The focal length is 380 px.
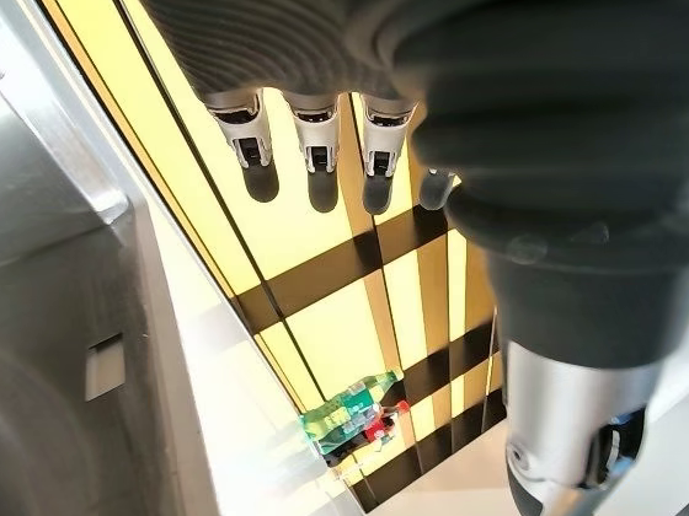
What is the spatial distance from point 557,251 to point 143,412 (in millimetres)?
236

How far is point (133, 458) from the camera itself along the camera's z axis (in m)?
0.197

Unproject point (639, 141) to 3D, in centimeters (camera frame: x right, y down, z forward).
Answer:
(4.0, -1.6, 5.3)

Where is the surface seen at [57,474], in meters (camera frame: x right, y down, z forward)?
(-0.159, 0.120, 0.203)

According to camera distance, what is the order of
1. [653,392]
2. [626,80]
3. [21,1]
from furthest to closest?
[21,1]
[653,392]
[626,80]

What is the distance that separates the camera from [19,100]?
367mm

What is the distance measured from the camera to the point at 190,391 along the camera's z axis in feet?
0.713

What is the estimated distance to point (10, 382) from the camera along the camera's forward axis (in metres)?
0.270

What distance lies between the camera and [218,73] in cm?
9.2

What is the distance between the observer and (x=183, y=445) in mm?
194

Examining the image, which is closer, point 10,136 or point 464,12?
point 464,12

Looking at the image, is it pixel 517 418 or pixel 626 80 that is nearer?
pixel 626 80

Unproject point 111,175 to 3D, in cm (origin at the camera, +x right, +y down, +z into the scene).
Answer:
(-26.1, -9.2, 43.8)

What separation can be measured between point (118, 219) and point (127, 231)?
0.148 feet

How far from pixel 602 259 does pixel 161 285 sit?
0.314m

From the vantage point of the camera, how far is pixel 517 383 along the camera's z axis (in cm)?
9.0

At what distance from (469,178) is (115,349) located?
0.283 meters

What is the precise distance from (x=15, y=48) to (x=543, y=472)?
49.7 centimetres

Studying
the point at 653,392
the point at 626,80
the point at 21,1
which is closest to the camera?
the point at 626,80

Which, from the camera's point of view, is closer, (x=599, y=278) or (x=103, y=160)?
(x=599, y=278)

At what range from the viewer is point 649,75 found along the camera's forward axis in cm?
4.9

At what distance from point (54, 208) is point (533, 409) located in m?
0.492

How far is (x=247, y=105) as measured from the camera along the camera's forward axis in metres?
0.115
